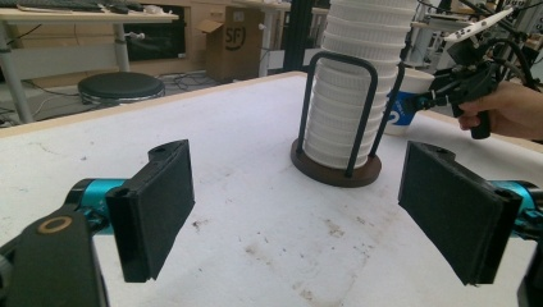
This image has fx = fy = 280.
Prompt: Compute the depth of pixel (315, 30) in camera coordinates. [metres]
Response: About 2.844 m.

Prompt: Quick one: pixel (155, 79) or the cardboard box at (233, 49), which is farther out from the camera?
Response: The cardboard box at (233, 49).

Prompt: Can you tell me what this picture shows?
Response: A gripper's two black jaws are open over a smudged white table holding a tall stack of white ribbed cups in a dark stand, while a hand at the right holds a black device near a blue and white cup.

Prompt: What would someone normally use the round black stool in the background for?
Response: It is normally used for sitting on.

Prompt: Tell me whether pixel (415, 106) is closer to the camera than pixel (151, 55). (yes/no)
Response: Yes.

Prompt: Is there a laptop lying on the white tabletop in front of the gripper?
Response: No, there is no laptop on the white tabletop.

